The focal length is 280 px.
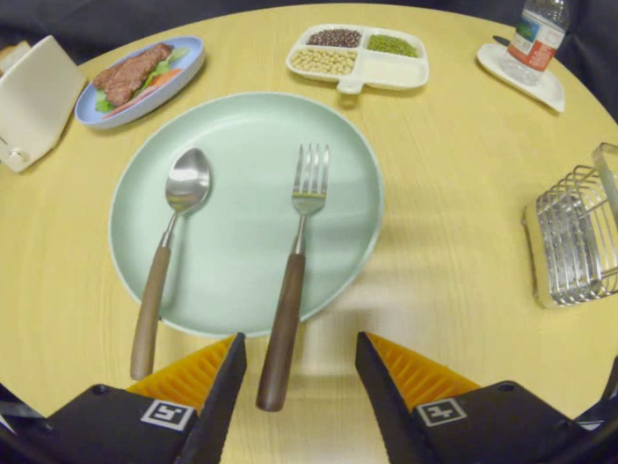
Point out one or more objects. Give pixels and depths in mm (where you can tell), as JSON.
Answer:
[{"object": "spoon", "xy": [188, 180], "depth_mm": 211}, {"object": "pale green plate", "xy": [246, 273], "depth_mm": 183}, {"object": "fork", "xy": [294, 263], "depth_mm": 169}, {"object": "wire cutlery holder", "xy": [597, 226]}, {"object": "white toaster", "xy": [22, 105]}, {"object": "water bottle", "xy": [538, 29]}]

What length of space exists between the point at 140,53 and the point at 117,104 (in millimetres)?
125

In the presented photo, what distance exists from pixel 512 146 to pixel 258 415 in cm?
33.8

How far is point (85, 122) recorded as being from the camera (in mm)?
230

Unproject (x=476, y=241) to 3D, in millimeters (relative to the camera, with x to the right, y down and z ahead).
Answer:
(123, 10, 184)

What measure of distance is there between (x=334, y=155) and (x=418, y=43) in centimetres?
25.3

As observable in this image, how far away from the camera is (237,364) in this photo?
123mm

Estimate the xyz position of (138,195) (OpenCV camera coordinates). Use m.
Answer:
(-0.141, -0.032, 0.202)

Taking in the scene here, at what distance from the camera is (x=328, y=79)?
0.818 ft

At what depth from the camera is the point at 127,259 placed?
6.79 inches

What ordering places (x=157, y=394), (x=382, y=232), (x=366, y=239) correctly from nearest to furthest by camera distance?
(x=157, y=394) → (x=366, y=239) → (x=382, y=232)

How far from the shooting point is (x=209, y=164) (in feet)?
0.720

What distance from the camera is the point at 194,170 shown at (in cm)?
21.3

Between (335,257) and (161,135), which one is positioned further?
(161,135)

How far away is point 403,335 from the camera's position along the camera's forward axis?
6.49 inches

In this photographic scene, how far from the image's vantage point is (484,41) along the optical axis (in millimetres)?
298

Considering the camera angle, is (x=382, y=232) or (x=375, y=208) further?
(x=382, y=232)

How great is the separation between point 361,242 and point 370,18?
452mm
